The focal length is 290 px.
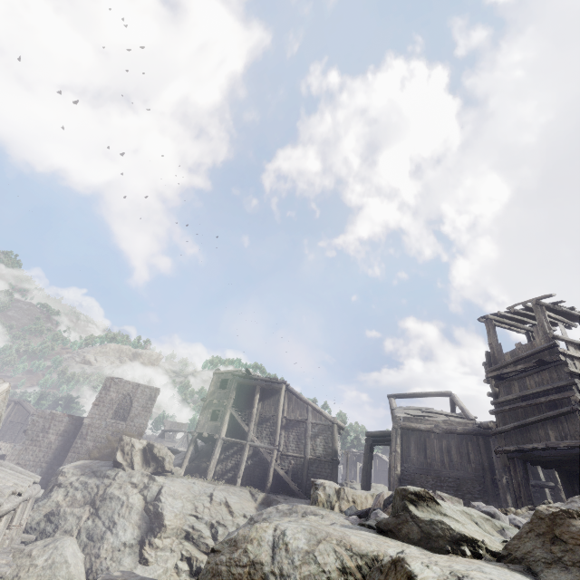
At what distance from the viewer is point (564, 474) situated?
11789mm

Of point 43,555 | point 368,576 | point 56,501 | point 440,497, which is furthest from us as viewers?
point 56,501

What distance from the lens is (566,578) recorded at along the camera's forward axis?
2.45m

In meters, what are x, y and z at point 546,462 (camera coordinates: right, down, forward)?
(10.05, 6.78, 11.38)

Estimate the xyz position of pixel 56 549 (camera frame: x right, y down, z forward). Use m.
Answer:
(-11.54, 12.84, 14.34)

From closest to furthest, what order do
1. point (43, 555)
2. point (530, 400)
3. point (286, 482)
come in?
1. point (530, 400)
2. point (43, 555)
3. point (286, 482)

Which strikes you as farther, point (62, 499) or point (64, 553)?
point (62, 499)

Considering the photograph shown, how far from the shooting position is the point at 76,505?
17688 mm

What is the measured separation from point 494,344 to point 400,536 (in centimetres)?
1278

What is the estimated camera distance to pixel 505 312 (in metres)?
13.9

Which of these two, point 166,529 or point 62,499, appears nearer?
point 166,529

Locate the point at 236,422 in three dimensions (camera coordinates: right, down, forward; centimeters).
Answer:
(-495, 1239, 2706)

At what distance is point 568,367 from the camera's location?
10.3m

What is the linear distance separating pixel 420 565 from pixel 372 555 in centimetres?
90

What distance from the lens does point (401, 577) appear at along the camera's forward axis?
2354mm

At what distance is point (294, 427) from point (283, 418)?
1.27m

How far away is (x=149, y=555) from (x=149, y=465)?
221 inches

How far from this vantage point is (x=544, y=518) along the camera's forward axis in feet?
9.71

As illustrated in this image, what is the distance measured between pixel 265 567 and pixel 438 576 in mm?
1805

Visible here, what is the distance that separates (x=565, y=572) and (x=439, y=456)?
730 inches

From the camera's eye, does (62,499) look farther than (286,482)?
No

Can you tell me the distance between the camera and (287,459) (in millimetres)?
25109

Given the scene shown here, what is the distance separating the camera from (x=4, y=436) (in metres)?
45.7
